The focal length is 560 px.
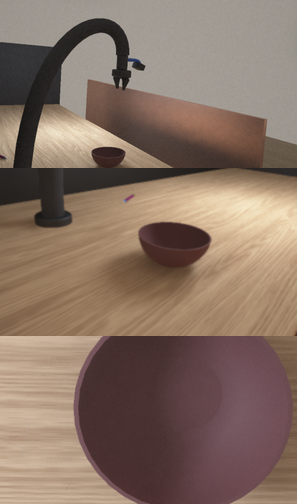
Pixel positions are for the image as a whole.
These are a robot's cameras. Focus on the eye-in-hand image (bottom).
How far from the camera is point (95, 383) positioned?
376 mm

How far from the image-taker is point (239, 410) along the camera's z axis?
0.398m

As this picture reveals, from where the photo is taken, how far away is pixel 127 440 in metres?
0.402

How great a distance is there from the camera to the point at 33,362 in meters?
0.409

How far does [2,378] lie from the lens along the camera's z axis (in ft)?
1.359

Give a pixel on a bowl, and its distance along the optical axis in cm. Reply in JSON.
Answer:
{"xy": [183, 408], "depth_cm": 40.6}

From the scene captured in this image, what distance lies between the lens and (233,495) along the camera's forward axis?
0.370 meters
